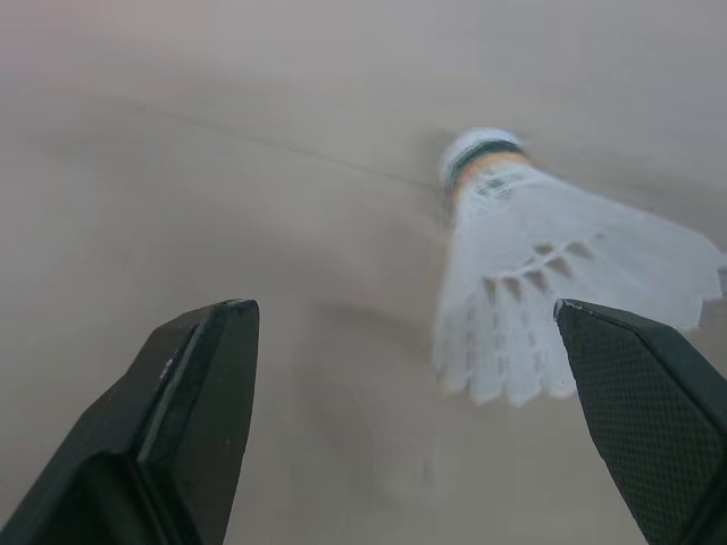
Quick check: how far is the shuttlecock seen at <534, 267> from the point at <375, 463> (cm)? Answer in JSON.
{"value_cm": 7.9}
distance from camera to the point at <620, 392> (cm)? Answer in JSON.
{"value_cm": 7.6}
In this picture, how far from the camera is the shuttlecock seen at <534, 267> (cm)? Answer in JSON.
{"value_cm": 13.3}
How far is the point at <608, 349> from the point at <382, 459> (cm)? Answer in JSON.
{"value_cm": 4.7}
